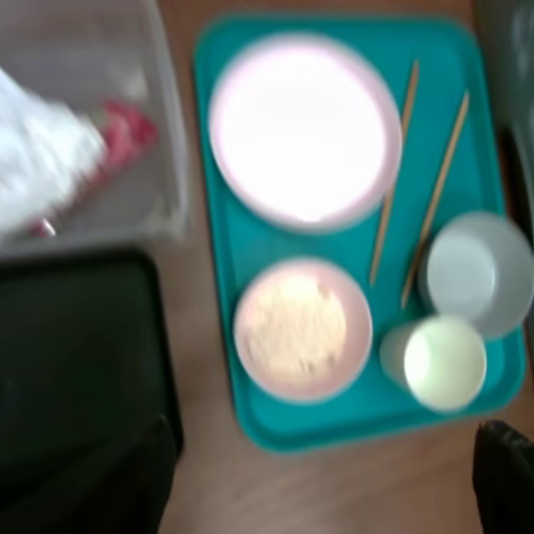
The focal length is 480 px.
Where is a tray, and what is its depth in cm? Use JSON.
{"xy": [373, 410], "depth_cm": 47.4}
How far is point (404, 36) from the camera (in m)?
0.51
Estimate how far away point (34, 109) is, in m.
0.38
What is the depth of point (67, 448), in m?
0.40
